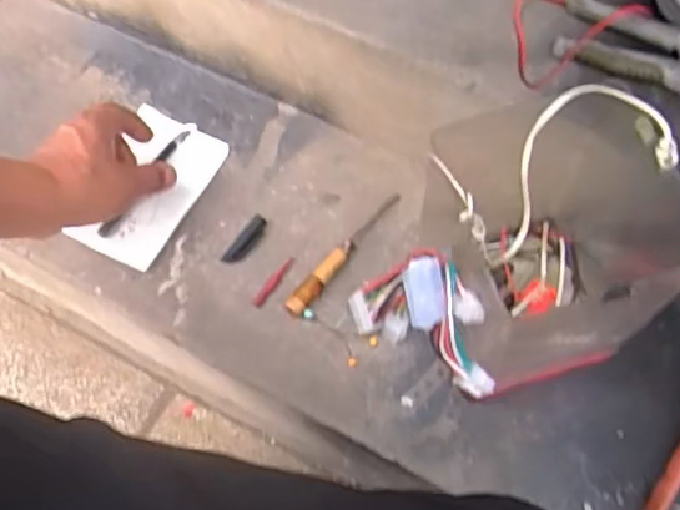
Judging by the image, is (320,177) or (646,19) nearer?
(646,19)

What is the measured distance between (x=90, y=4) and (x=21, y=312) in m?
0.348

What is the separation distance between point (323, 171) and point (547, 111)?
253 mm

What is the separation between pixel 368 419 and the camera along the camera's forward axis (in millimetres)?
578

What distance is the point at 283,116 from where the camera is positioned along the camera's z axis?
2.299 ft

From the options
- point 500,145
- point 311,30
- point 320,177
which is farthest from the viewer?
point 320,177

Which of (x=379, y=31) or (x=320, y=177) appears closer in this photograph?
(x=379, y=31)

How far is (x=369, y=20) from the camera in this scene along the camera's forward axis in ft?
1.861

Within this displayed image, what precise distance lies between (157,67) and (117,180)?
0.216 m

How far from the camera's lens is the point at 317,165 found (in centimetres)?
67.2

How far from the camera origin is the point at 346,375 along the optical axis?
592 mm

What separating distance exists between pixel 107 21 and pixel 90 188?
287mm

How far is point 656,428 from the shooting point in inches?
22.27

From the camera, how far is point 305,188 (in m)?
0.661

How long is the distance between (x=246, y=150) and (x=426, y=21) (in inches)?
8.51

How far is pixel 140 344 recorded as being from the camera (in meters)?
0.747

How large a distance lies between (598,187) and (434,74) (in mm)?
158

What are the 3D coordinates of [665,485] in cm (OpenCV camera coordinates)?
(23.6, 16.7, 51.9)

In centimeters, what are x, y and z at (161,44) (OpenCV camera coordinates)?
(-18.0, -21.3, 72.6)

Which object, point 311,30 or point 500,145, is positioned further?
point 311,30

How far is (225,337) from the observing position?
0.605 meters

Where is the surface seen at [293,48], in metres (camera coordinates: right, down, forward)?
(-0.040, -0.180, 0.625)

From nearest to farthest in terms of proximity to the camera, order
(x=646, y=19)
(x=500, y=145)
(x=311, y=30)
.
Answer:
1. (x=500, y=145)
2. (x=646, y=19)
3. (x=311, y=30)
